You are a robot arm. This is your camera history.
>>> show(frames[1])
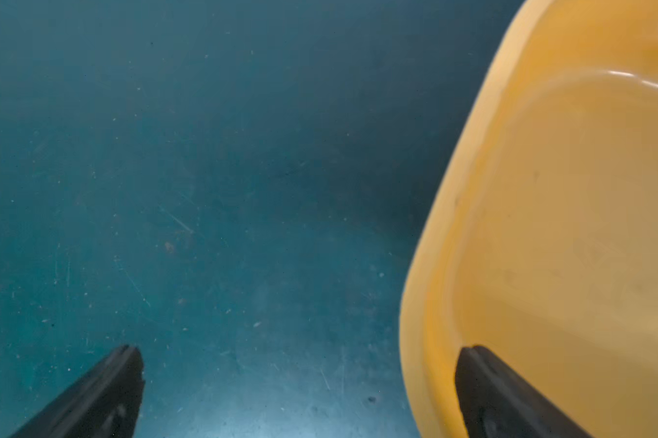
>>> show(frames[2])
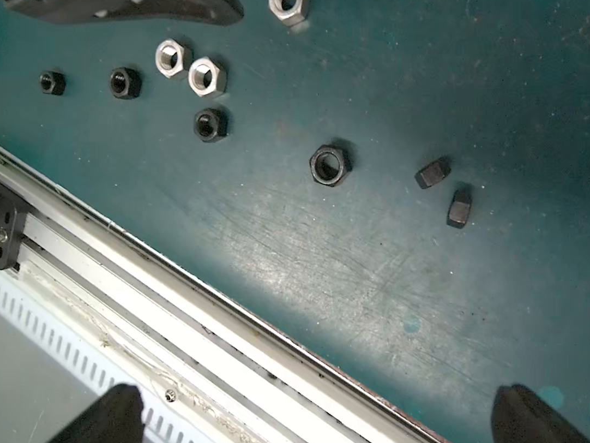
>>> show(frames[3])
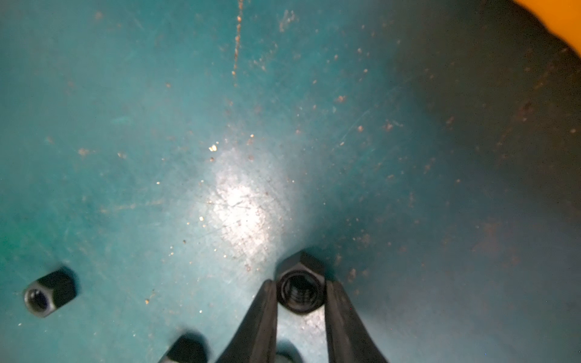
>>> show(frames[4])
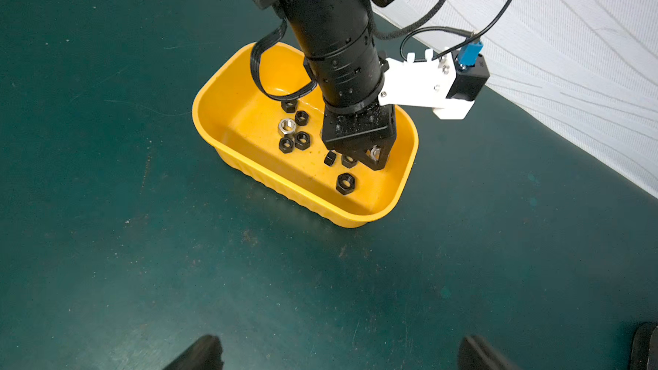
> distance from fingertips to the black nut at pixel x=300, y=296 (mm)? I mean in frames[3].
6 millimetres.
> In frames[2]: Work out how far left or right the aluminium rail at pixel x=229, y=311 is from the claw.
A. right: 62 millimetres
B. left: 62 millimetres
B
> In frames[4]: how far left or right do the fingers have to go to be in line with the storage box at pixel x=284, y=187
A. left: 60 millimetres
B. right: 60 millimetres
A
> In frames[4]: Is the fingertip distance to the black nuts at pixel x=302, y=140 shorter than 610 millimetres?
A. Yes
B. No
A
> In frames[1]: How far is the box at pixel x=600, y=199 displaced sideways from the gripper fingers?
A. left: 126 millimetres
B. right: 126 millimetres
B
